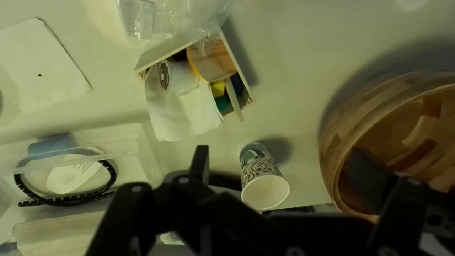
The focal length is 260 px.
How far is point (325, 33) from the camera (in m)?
0.420
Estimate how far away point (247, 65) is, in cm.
43.7
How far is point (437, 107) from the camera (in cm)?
49.4
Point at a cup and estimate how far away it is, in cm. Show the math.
Position in the image: (266, 188)
Edges: (240, 152), (274, 206)
Span in pixels = √((274 − 240)² + (206 − 152)²) = 64 px
Actual span ≈ 12.2 cm
Distance from the camera = focal length × actual span / span in pixels = 260 × 12.2 / 64 = 49.6 cm
